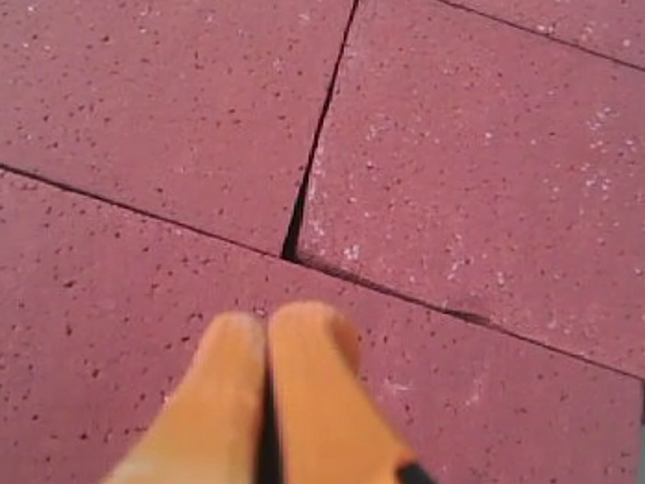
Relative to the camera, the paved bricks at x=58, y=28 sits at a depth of 30 cm.
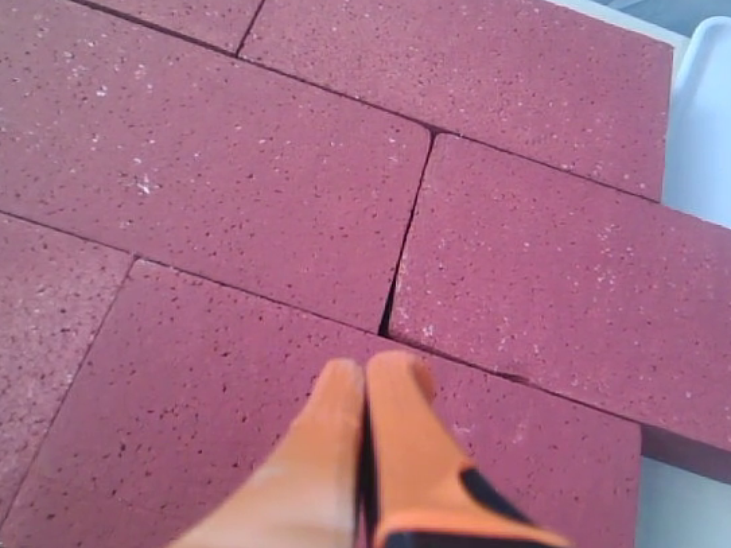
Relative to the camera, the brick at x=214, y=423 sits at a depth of 27 cm.
